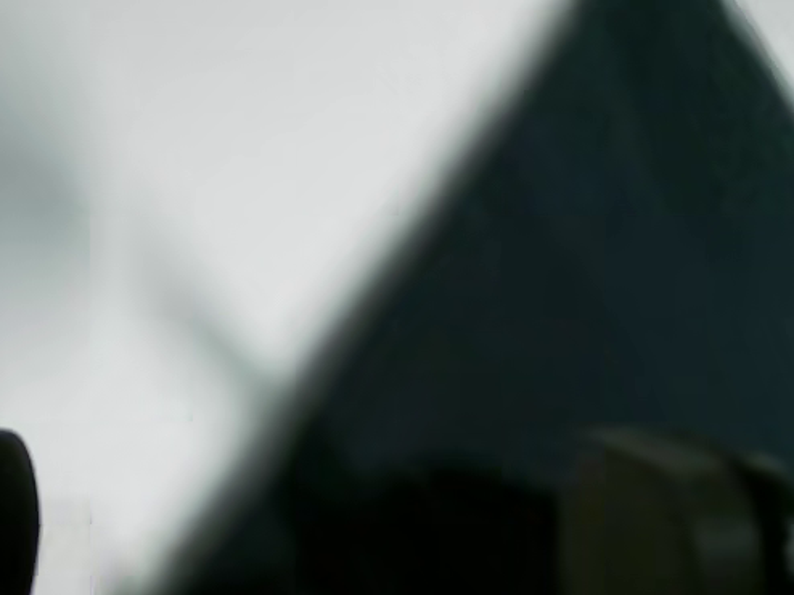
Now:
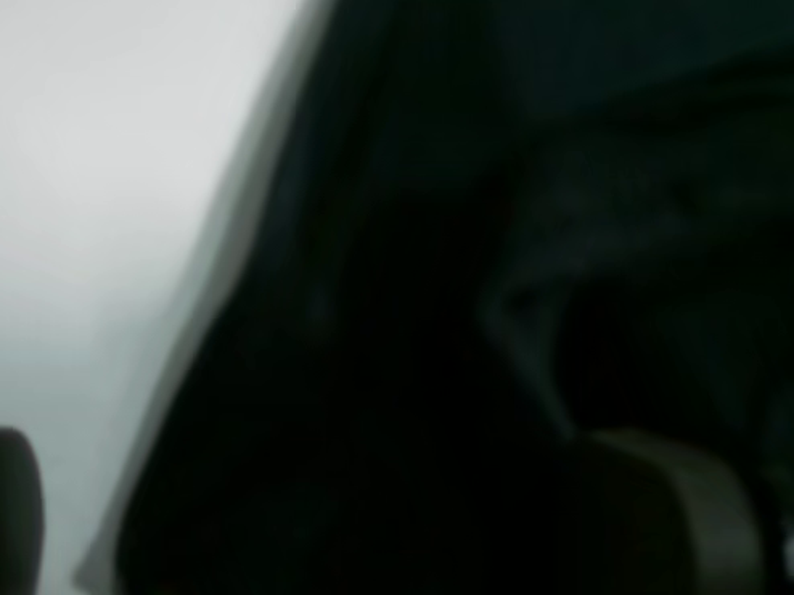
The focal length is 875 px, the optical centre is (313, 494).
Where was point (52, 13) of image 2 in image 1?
[124, 304]
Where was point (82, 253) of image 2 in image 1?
[108, 457]
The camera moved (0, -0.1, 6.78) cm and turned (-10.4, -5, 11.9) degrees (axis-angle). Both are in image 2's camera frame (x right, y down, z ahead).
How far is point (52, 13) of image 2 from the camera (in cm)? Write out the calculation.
Match in image 1: (124, 304)
Lens distortion: small
Corrected for the turn = (124, 304) rotated by (10.4, 5, -11.9) degrees = (141, 173)
Parallax in y = 173 - 13 = 160 px
Pixels from centre = 173 - 494 = -321 px
Depth = (focal length * move down - pixels from centre * move ahead) / parallax = (875 * (-0.1) - (-321) * 6.78) / 160 = (-87.5 - (-2176.38)) / 160 = 2088.88 / 160 = 13.1 cm
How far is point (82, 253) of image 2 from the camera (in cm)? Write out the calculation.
Match in image 1: (108, 457)
Lens distortion: small
Corrected for the turn = (108, 457) rotated by (10.4, 5, -11.9) degrees = (164, 334)
Parallax in x = 164 - 82 = 82 px
Pixels from centre = 164 - 313 = -149 px
Depth = (focal length * move right - pixels from centre * move ahead) / parallax = (875 * 0 - (-149) * 6.78) / 82 = (0 - (-1010.22)) / 82 = 1010.22 / 82 = 12.3 cm
